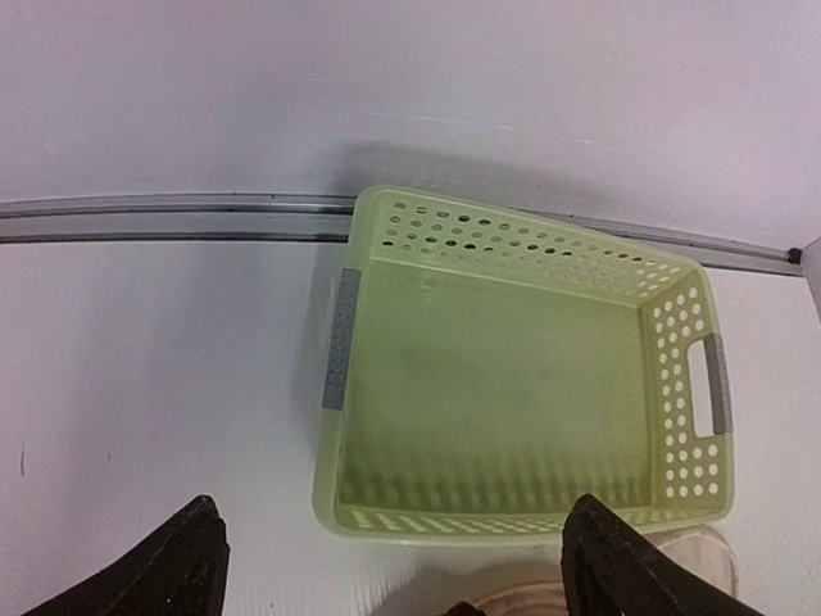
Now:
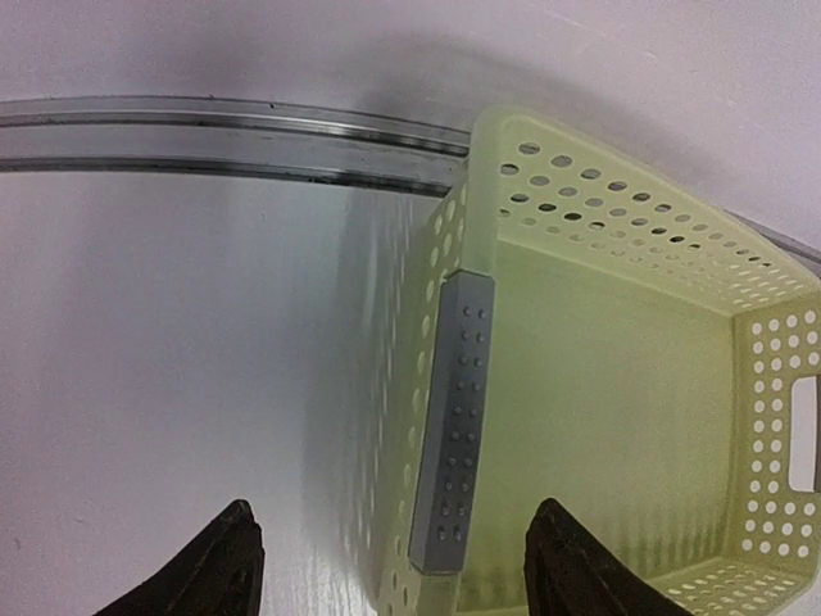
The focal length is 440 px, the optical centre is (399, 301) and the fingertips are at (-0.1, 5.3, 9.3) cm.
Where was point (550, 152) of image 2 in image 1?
[413, 206]
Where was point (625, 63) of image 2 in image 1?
[488, 135]
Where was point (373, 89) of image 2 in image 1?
[332, 180]
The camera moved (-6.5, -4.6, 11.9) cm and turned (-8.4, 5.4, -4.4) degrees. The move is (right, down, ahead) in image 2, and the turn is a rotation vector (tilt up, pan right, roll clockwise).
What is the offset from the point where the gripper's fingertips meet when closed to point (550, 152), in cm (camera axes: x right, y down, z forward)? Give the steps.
Same point in image 1: (413, 206)
Lens distortion: too large to triangulate
Estimated depth ≈ 14.9 cm
Right of the camera ≈ 5.6 cm
Down from the camera ≈ -5.5 cm
From the fingertips = (right, down, depth) − fingertips = (5.6, -5.5, 14.9) − (-0.1, 5.3, 9.3) = (5.7, -10.8, 5.6) cm
Between the fingers? no
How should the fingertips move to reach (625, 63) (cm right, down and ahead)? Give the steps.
Same point in image 1: (488, 135)
Lens distortion: too large to triangulate
Estimated depth ≈ 17.9 cm
Right of the camera ≈ 11.4 cm
Down from the camera ≈ -12.0 cm
From the fingertips = (right, down, depth) − fingertips = (11.4, -12.0, 17.9) − (-0.1, 5.3, 9.3) = (11.5, -17.3, 8.6) cm
Between the fingers? no
